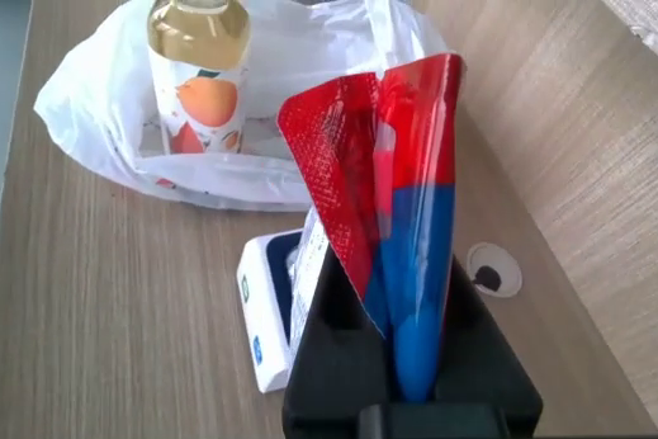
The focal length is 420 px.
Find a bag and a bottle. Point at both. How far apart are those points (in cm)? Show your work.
Bag: at (323, 42), depth ≈ 44.3 cm
Bottle: at (199, 32), depth ≈ 25.6 cm
Offset in the image plane ≈ 10.3 cm
Depth offset = 44.3 - 25.6 = 18.7 cm
Distance = √(offset in the image plane² + depth offset²) = √(10.3² + 18.7²) = 21.3 cm
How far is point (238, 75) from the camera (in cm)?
29.1
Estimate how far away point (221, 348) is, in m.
0.287
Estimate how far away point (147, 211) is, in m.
0.330
